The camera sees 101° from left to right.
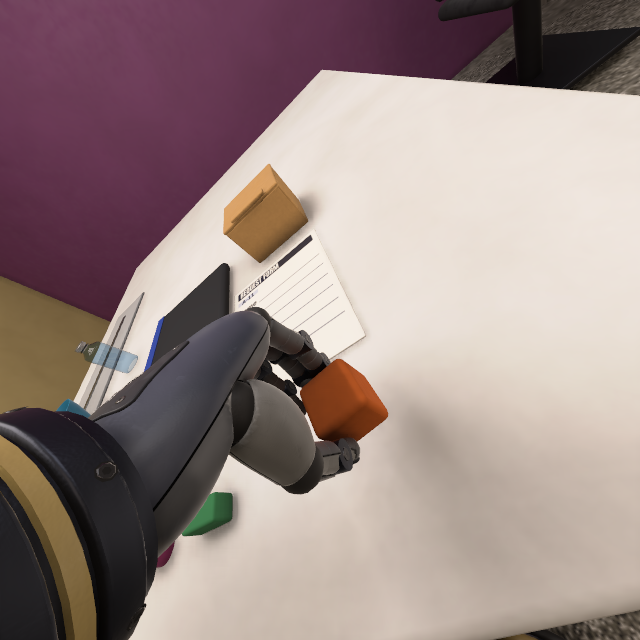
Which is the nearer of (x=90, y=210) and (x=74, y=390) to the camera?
(x=90, y=210)

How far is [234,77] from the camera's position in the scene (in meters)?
1.625

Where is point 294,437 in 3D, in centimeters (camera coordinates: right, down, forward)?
(-1.0, 4.5, 10.0)

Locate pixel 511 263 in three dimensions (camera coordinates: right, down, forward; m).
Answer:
(0.179, -0.053, 0.243)

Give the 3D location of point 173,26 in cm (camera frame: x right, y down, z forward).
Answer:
(-80.7, -161.7, 143.3)

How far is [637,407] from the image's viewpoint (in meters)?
0.157

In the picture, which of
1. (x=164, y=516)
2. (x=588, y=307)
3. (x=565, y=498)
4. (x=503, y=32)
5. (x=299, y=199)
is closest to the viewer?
(x=164, y=516)

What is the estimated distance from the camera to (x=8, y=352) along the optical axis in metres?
1.870

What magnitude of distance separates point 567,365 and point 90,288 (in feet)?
10.240

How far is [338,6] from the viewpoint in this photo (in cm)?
152.1

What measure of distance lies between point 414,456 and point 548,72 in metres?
1.938

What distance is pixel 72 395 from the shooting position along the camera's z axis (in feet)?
6.649

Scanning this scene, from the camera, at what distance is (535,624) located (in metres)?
0.144

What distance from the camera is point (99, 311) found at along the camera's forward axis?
8.247 feet

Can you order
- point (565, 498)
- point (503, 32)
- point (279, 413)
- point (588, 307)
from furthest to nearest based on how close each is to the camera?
point (503, 32) > point (588, 307) > point (565, 498) > point (279, 413)

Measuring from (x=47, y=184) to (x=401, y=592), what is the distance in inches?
107.31

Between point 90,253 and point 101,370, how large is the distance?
6.075ft

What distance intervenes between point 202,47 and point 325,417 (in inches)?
87.92

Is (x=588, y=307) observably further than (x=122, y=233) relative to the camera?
No

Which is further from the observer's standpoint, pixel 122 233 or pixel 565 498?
pixel 122 233

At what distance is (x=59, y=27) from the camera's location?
1.350m

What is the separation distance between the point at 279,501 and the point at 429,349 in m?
0.216

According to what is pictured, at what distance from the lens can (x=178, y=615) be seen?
27.3 centimetres
